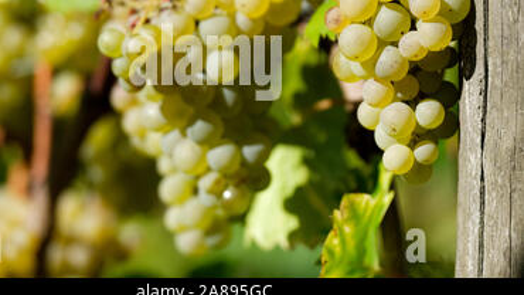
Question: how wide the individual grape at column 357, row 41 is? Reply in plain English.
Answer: 0.016 metres, roughly.

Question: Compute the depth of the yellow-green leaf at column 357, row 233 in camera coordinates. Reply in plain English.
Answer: The depth is 0.582 metres.

